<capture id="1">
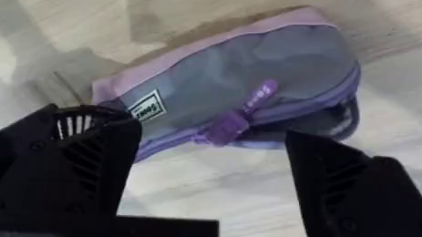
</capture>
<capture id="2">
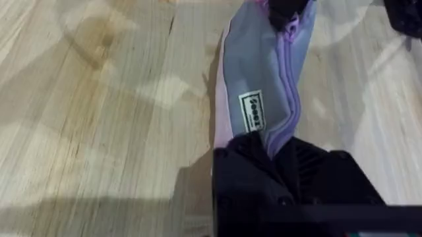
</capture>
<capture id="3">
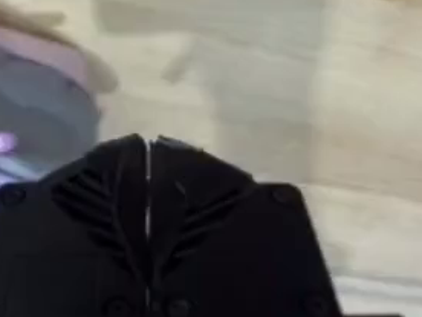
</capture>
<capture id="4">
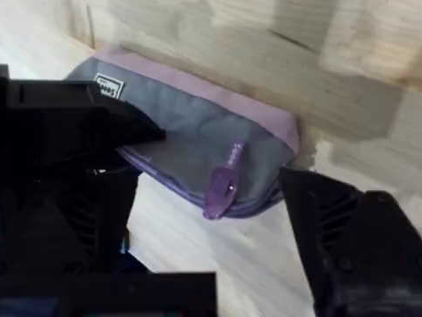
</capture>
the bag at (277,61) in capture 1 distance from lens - 22.3 centimetres
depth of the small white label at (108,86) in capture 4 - 27.4 centimetres
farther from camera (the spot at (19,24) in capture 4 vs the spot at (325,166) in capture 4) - The spot at (19,24) in capture 4
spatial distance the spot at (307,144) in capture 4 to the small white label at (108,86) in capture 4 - 17.3 centimetres
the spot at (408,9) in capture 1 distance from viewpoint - 26.1 centimetres
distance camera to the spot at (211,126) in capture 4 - 23.5 centimetres
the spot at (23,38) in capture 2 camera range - 23.0 centimetres
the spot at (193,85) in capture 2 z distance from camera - 26.5 centimetres
